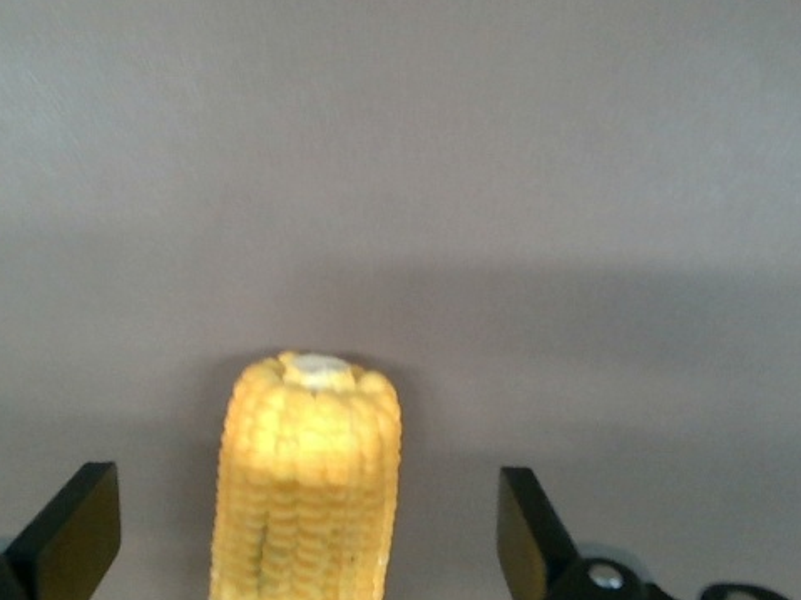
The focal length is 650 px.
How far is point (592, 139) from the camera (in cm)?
19.8
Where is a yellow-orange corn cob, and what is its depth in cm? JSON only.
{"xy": [306, 503], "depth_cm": 16.2}
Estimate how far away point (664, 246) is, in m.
0.201
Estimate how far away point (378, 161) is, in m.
0.198
